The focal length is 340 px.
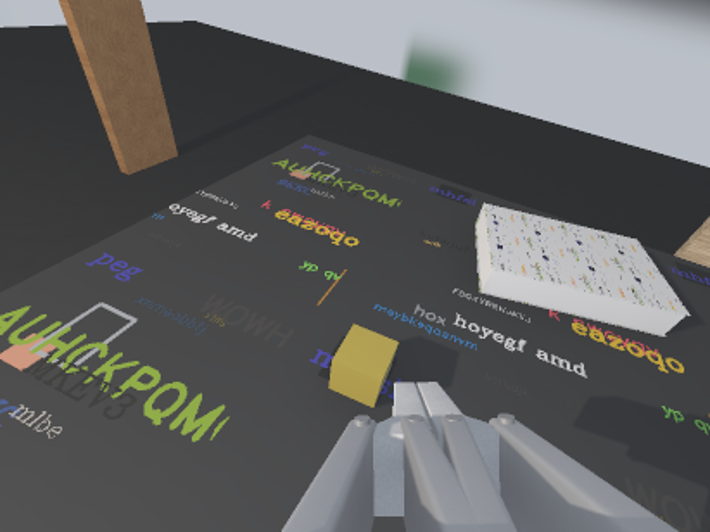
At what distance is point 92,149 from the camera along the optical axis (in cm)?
198.8

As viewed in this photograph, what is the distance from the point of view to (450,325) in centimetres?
30.7

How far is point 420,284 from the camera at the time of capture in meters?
0.35

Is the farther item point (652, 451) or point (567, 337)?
point (567, 337)

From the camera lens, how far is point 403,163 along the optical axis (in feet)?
7.86

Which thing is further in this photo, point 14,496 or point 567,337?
point 567,337

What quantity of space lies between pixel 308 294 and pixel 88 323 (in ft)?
0.54

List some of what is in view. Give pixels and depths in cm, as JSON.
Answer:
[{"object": "cube", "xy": [361, 365], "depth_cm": 22.4}, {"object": "book", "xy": [572, 272], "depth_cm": 33.6}]

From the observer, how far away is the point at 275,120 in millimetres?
2689

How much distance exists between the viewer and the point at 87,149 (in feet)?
6.50

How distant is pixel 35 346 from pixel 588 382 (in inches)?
16.71

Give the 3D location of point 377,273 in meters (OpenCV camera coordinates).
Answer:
(0.026, 0.009, 0.353)

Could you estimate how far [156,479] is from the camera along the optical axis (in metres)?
0.20

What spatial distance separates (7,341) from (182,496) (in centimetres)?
17.4

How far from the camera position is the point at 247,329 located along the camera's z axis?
282mm

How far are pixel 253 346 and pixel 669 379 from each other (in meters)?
0.37

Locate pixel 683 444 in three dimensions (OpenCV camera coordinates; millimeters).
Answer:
(256, 139, 236)

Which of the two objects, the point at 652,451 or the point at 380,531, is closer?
the point at 380,531
